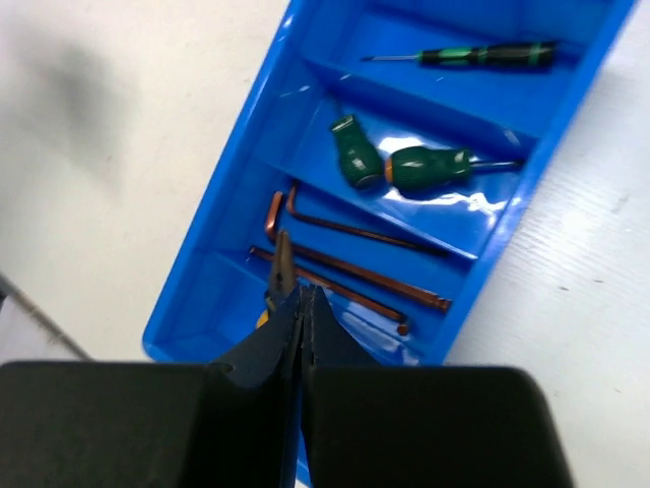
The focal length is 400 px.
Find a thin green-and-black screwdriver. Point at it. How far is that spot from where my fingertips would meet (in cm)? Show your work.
Where the fingertips would meet: at (308, 294), depth ≈ 14.9 cm
Thin green-and-black screwdriver: at (522, 55), depth ≈ 27.7 cm
Forward = object depth - fingertip depth = 27.7 - 14.9 = 12.8 cm
Right of the fingertips ≈ 14.5 cm
Down from the fingertips ≈ -15.4 cm
Total distance = sqrt(forward^2 + right^2 + down^2) = sqrt(12.8^2 + 14.5^2 + (-15.4)^2) = 24.7 cm
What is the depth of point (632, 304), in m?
0.26
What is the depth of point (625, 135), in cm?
26.9
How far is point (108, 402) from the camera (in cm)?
3.2
